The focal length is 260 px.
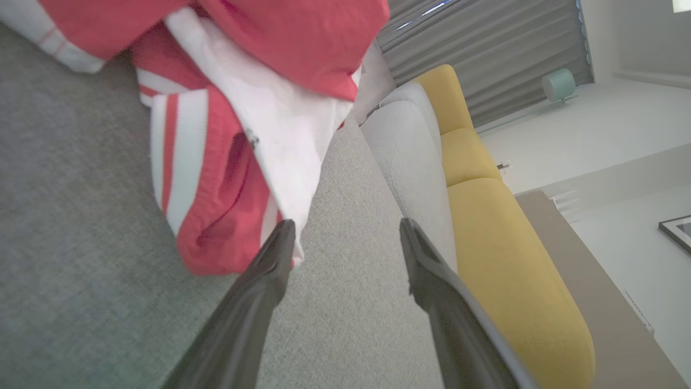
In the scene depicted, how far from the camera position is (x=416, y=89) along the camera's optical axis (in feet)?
6.574

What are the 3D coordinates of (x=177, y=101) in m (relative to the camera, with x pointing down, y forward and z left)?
(-0.037, 0.090, 0.059)

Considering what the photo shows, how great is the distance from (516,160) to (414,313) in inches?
93.90

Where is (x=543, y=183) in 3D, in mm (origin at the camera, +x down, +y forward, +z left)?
(-149, 1757, -1342)

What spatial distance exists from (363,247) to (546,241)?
1514 mm

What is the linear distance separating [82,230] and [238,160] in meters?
0.061

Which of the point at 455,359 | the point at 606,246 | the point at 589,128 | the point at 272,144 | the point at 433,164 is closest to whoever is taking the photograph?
the point at 455,359

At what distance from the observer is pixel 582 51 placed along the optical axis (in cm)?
278.3

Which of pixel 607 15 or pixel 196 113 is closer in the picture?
pixel 196 113

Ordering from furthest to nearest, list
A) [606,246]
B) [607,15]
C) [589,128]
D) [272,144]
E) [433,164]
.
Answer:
[607,15]
[589,128]
[606,246]
[433,164]
[272,144]

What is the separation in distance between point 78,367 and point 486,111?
3.962 m

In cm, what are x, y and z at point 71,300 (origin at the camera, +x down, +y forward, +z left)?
(3.3, 8.6, 9.5)

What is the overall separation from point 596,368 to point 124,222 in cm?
127.1

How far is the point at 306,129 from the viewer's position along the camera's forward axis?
160 millimetres

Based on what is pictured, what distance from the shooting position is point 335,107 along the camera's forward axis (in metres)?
0.180

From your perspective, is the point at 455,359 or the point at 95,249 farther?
the point at 95,249

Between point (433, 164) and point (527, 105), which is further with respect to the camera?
point (527, 105)

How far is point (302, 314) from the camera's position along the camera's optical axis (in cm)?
16.7

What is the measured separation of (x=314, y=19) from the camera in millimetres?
108

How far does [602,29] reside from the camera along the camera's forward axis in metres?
2.625

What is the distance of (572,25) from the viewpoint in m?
2.697

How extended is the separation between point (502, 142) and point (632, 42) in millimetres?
1670

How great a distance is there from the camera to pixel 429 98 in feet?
8.555
